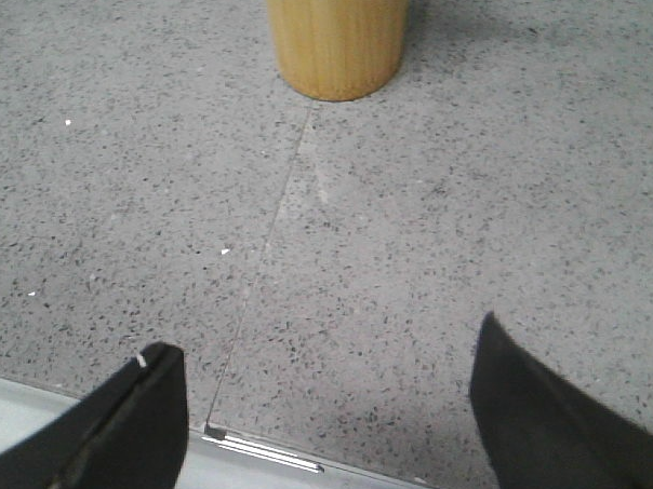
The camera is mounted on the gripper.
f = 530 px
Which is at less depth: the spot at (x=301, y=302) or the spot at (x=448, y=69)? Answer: The spot at (x=301, y=302)
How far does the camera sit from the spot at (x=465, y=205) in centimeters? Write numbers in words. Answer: Twenty-nine centimetres
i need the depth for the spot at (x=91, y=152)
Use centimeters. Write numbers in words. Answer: Thirty-two centimetres
